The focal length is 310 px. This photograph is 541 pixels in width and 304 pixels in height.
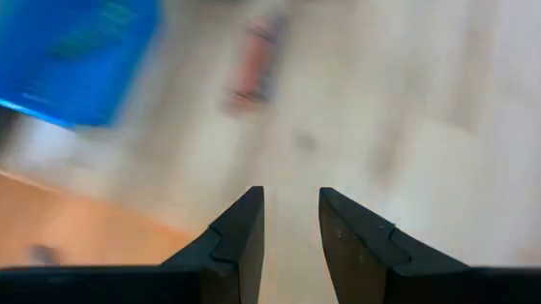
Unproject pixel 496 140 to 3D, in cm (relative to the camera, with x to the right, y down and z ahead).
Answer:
(18.2, -0.9, 25.3)

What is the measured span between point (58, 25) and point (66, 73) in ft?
0.158

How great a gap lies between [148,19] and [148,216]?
179 mm

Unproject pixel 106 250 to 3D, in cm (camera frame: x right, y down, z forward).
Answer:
(-13.6, 8.2, 25.8)

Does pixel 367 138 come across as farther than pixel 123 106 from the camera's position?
No

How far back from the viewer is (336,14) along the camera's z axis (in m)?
0.288

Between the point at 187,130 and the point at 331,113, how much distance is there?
127 mm

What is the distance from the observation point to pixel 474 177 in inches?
9.79

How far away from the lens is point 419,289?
0.052 metres

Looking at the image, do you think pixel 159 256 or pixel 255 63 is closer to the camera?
pixel 159 256

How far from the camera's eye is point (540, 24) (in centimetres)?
27.1

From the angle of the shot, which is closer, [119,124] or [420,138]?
[420,138]

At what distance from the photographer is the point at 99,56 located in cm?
29.5

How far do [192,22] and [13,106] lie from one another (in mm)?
164

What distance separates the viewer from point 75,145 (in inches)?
11.05

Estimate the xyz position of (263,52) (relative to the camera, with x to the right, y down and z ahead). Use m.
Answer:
(-0.006, -0.090, 0.284)

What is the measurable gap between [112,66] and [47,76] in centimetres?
9.5

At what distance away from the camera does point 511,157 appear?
0.819 feet

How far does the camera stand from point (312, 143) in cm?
26.5

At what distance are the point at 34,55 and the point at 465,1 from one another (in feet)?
1.316

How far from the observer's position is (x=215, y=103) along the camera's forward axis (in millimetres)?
279
